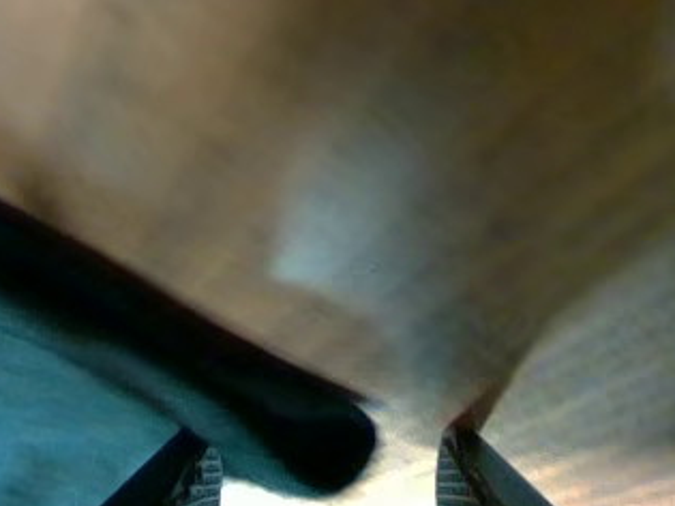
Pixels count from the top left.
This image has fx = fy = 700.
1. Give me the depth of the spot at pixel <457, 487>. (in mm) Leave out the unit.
85
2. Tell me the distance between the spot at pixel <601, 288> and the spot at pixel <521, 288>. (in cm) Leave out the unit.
0.7
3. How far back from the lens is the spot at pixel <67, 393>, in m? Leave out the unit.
0.090
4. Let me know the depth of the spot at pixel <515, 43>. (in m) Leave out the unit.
0.041
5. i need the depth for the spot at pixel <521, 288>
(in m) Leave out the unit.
0.063
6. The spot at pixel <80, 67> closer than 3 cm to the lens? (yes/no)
no
